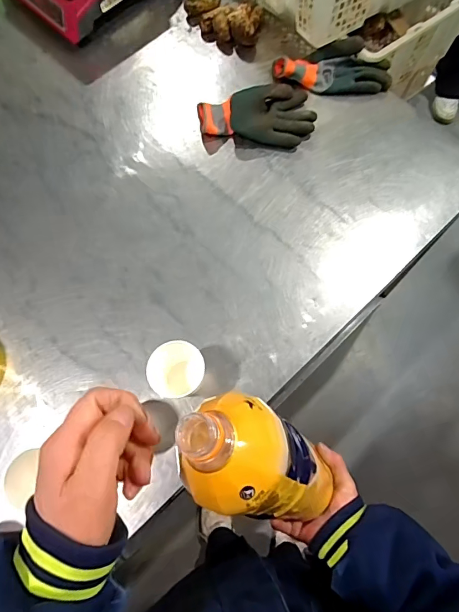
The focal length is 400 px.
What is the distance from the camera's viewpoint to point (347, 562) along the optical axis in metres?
0.417

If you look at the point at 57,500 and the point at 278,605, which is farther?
the point at 278,605

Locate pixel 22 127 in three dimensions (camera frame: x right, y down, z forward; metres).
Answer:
(-0.391, -0.337, 0.758)

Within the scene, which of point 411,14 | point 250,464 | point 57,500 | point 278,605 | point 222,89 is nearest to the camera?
point 57,500

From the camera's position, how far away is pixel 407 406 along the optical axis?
1255 millimetres

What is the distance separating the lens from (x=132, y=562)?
1146 mm

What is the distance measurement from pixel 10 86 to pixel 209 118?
42.1cm

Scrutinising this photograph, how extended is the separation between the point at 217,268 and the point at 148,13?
0.598 metres

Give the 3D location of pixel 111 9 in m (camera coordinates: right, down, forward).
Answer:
(-0.239, -0.603, 0.815)

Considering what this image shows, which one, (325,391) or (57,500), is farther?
(325,391)

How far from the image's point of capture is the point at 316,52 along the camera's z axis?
74.5cm

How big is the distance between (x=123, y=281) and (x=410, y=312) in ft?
3.273

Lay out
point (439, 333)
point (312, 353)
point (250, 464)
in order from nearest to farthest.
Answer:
point (250, 464)
point (312, 353)
point (439, 333)

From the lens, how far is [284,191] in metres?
0.675

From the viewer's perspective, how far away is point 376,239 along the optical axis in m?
0.646

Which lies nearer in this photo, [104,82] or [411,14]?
[104,82]

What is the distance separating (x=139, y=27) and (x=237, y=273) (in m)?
0.584

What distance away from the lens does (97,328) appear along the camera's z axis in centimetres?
62.3

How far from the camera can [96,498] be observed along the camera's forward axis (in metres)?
0.225

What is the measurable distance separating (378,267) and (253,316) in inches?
8.28

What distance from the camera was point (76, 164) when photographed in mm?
729

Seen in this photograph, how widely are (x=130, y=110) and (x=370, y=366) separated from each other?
1013 millimetres

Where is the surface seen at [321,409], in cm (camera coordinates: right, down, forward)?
(28.7, 32.4, 124.9)
